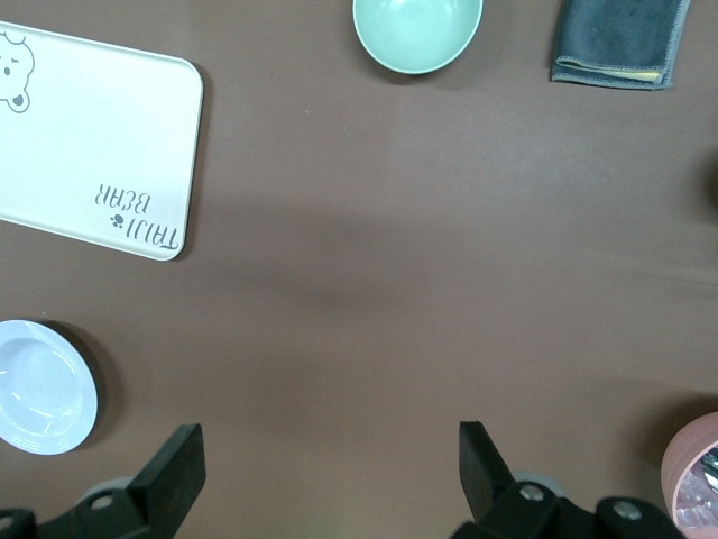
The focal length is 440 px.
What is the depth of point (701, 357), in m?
0.522
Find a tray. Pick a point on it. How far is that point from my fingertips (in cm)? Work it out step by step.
Where the fingertips would meet: at (333, 429), depth ≈ 16.4 cm
Tray: at (101, 117), depth ≈ 58.4 cm
Forward = object depth - fingertip depth = 58.4 - 16.4 = 42.0 cm
Right of the fingertips ≈ -34.2 cm
Down from the fingertips ≈ -26.9 cm
Distance = √(forward² + right² + down²) = √(42.0² + (-34.2)² + (-26.9)²) = 60.5 cm
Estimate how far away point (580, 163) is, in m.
0.502
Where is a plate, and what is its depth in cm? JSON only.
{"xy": [48, 393], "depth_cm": 67.2}
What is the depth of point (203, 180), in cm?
58.1
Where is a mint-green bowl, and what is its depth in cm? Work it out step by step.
Location: (412, 36)
Opposite edges: (358, 37), (472, 37)
Apparent span = 472 - 358 = 114 px
Actual span ≈ 12.2 cm
Depth = focal length · actual span / apparent span = 440 · 12.2 / 114 = 47.1 cm
